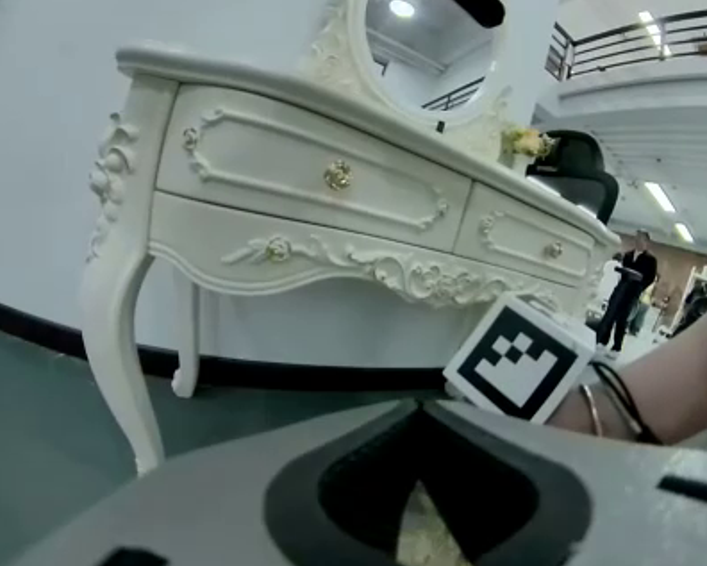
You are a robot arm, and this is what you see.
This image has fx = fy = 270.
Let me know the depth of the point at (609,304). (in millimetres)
~820 millimetres.
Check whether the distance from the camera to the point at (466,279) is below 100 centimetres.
Yep.
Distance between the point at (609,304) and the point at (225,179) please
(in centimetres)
~135.0 centimetres.
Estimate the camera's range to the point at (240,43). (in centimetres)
~54.5 centimetres.
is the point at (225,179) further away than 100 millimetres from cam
Yep.
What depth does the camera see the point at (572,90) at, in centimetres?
~201.2 centimetres.
